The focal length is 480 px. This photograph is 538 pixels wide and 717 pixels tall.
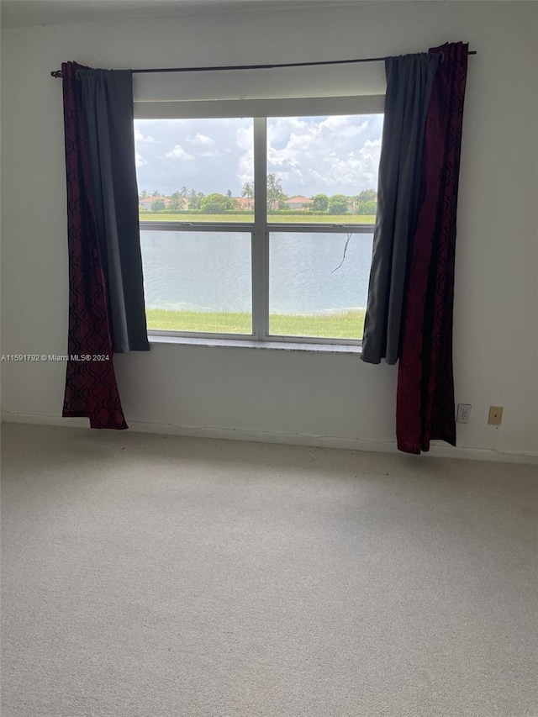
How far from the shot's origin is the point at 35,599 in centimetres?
170

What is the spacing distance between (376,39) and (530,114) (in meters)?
0.84

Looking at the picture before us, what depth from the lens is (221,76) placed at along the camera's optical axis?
98.4 inches

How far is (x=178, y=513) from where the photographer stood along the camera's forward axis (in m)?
2.23

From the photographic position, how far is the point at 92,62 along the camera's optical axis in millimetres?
2629

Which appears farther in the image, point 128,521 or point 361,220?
point 361,220

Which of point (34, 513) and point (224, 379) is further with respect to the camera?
point (224, 379)

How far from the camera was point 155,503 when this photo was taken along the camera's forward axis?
7.55ft

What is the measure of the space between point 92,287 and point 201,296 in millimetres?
633

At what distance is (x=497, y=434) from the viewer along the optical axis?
269 cm

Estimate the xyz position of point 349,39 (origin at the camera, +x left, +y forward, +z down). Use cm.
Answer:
(-40, 238, -160)

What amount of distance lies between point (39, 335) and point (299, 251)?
1.74 meters

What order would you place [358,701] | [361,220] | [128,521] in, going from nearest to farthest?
1. [358,701]
2. [128,521]
3. [361,220]

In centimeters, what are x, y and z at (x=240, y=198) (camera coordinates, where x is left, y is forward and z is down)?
(16, 274, -92)

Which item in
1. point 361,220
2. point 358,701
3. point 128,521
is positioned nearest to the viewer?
point 358,701

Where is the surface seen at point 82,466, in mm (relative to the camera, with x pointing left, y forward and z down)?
(1039, 2652, 600)

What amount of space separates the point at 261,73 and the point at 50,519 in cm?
243

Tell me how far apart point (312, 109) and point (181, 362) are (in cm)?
159

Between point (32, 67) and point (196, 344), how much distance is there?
1807 mm

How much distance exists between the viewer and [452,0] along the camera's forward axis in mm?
2250

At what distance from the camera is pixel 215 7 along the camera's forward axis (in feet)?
7.84

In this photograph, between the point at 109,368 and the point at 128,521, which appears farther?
the point at 109,368

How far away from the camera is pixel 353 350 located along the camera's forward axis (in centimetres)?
274
